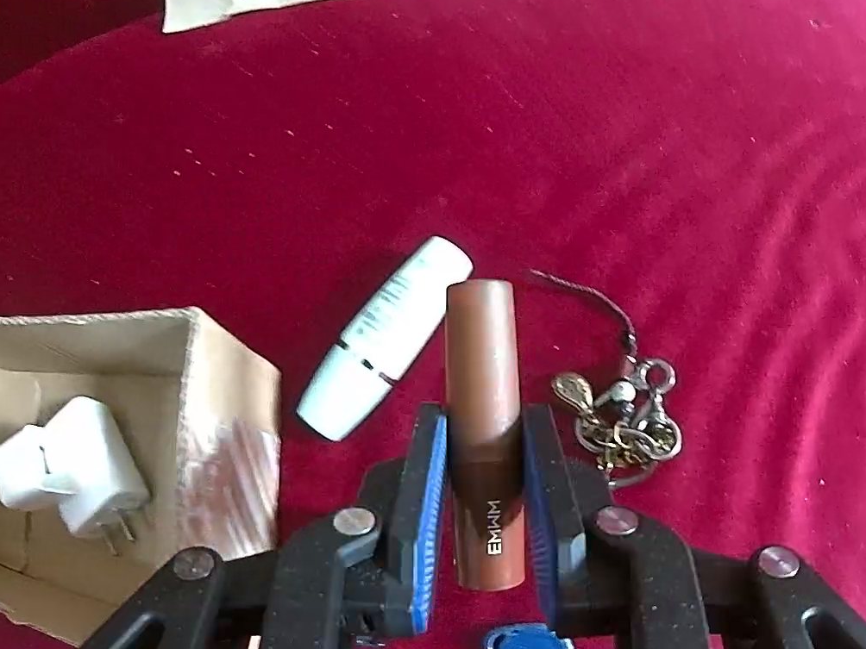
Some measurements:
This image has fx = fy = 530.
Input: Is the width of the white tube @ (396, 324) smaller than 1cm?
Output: No.
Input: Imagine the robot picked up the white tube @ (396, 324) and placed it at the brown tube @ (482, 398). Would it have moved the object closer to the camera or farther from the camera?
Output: Closer.
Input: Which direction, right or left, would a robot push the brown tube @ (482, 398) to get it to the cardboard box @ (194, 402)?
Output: Left.
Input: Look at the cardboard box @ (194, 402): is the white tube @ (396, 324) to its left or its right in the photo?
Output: Right.
